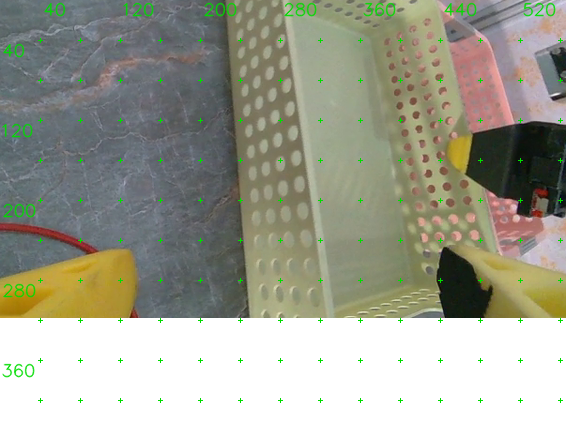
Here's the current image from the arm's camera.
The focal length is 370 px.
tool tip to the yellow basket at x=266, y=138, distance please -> 139 mm
